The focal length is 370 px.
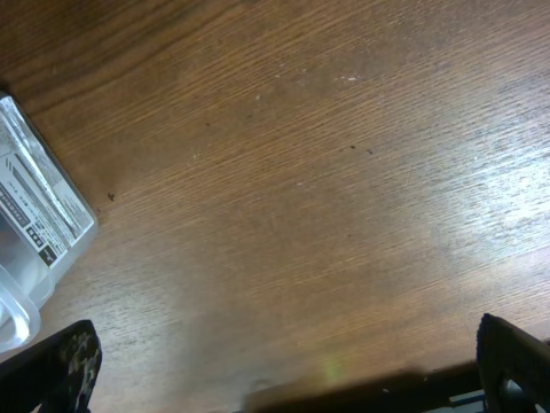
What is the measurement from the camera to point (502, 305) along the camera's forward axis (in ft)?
0.926

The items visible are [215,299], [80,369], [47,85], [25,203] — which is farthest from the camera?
[215,299]

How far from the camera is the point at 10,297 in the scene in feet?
0.565

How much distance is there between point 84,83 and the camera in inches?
8.83

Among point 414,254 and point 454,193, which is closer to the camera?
point 454,193

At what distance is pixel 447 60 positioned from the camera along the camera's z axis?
0.209 metres

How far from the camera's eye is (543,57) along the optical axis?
0.676ft

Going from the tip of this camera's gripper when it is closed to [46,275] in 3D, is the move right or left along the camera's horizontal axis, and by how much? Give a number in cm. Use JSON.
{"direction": "left", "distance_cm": 12.5}

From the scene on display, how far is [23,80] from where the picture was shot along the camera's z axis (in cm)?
22.5

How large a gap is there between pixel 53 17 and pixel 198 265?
0.181 meters

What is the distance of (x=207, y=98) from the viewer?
0.738 ft

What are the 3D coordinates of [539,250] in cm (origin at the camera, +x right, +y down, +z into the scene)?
(18.6, 3.1, 26.0)

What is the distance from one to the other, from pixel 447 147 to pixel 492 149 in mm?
28

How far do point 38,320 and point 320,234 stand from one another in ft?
0.568

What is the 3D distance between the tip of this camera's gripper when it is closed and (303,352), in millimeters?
236

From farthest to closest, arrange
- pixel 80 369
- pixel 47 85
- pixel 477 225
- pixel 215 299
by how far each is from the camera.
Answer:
pixel 215 299
pixel 477 225
pixel 47 85
pixel 80 369

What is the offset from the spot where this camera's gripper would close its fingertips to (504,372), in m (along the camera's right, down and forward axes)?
(0.052, 0.003, -0.012)

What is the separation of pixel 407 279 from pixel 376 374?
10.2 centimetres

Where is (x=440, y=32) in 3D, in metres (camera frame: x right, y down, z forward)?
(0.091, -0.096, 0.203)

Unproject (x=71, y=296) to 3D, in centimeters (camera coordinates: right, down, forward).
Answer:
(-16.5, 7.3, 30.0)

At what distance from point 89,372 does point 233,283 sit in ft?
0.644

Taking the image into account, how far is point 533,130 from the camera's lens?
22.4 centimetres

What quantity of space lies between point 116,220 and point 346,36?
0.642 feet

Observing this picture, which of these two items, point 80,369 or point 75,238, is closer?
point 80,369

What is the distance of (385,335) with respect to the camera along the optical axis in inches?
11.83

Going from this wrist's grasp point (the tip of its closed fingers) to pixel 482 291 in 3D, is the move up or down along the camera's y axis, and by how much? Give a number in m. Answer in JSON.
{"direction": "down", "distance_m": 0.029}

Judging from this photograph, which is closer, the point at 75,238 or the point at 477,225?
the point at 75,238
